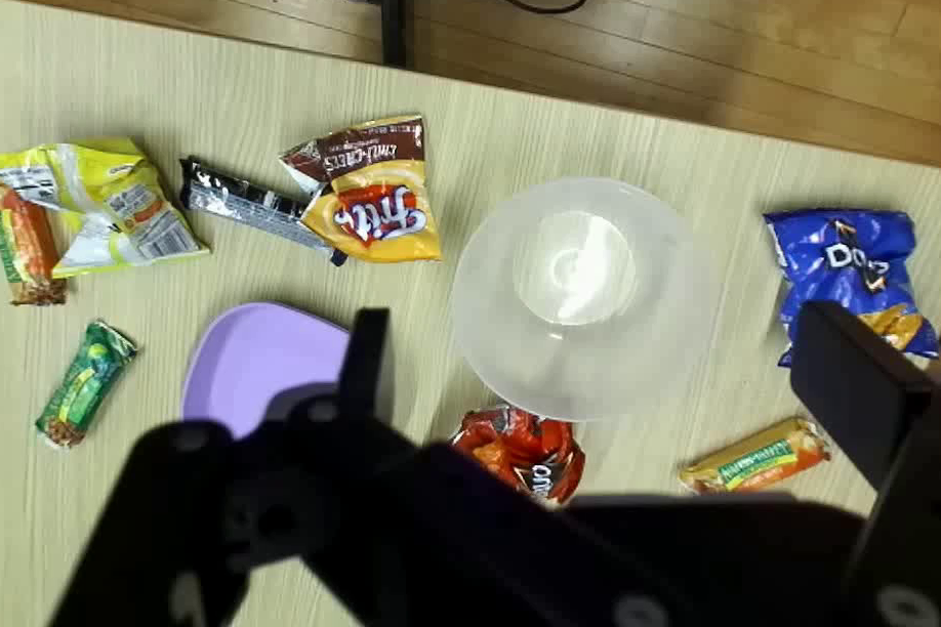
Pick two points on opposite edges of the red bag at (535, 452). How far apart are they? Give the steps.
True span ≈ 12.0 cm
Edge pixels: (464, 418), (582, 474)
Apparent span = √((582 − 464)² + (474 − 418)²) = 131 px
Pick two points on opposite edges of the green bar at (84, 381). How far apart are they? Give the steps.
True span ≈ 12.7 cm
Edge pixels: (47, 440), (118, 330)
Apparent span = √((118 − 47)² + (440 − 330)²) = 131 px
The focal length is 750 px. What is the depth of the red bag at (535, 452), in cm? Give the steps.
Distance = focal length × true span ÷ apparent span = 750 × 12.0 ÷ 131 = 68.7 cm
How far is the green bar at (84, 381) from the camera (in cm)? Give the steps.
Distance = focal length × true span ÷ apparent span = 750 × 12.7 ÷ 131 = 72.7 cm
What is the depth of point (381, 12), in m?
1.303
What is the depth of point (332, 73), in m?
0.620
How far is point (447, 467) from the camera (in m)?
0.095
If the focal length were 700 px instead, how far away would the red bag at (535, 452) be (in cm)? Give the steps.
Distance = focal length × true span ÷ apparent span = 700 × 12.0 ÷ 131 = 64.1 cm
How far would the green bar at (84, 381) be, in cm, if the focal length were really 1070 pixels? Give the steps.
Distance = focal length × true span ÷ apparent span = 1070 × 12.7 ÷ 131 = 103.7 cm
